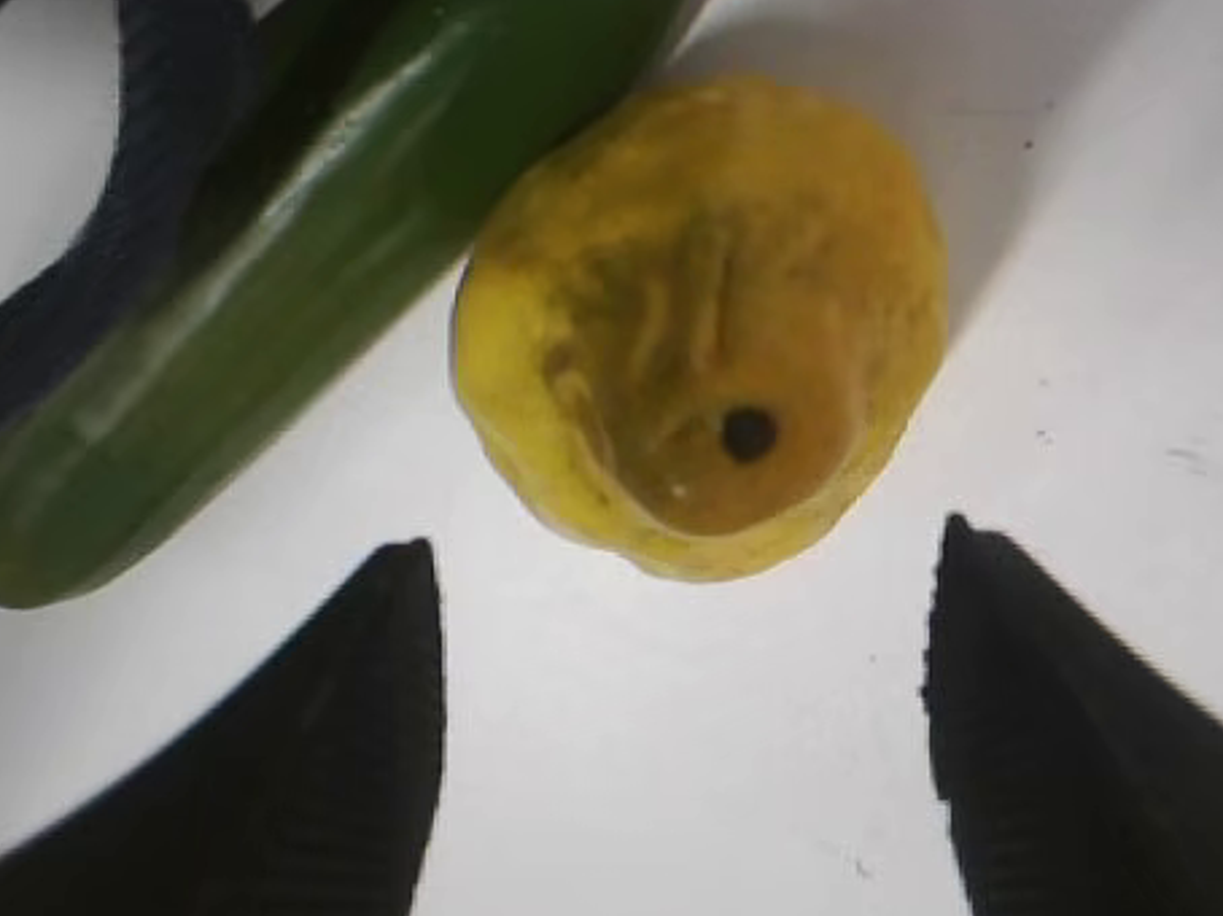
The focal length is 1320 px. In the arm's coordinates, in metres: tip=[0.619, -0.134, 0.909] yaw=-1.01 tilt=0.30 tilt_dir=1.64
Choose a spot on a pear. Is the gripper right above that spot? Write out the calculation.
Pear: pixel (707, 319)
Where the gripper would land: (755, 473)
Gap right in the image ~ -0.007 m
Gap up in the image ~ 0.016 m
Image right, in the arm's axes = (cos(yaw), sin(yaw)) = (cos(-1.01), sin(-1.01)) = (0.532, -0.847)
Image up, in the arm's axes = (-sin(yaw), cos(yaw)) = (0.847, 0.532)
Move = gap right * image right + gap up * image up = -0.007 * (0.532, -0.847) + 0.016 * (0.847, 0.532) = (0.010, 0.014) m
Goal = tip + move = (0.619, -0.134) + (0.010, 0.014) = (0.629, -0.120) m
Length of the move = sqrt(0.010**2 + 0.014**2) = 0.017 m
Lined up (within 0.02 m)? 0.017 < 0.02, so yes
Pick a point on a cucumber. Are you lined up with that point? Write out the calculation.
Cucumber: pixel (324, 200)
Where the gripper would land: (755, 473)
Gap right in the image ~ -0.069 m
Gap up in the image ~ 0.023 m
Image right, in the arm's axes = (cos(yaw), sin(yaw)) = (cos(-1.01), sin(-1.01)) = (0.532, -0.847)
Image up, in the arm's axes = (-sin(yaw), cos(yaw)) = (0.847, 0.532)
Move = gap right * image right + gap up * image up = -0.069 * (0.532, -0.847) + 0.023 * (0.847, 0.532) = (-0.017, 0.071) m
Goal = tip + move = (0.619, -0.134) + (-0.017, 0.071) = (0.602, -0.063) m
Length of the move = sqrt((-0.017)**2 + 0.071**2) = 0.073 m
Lined up (within 0.02 m)? 0.073 >= 0.02, so no
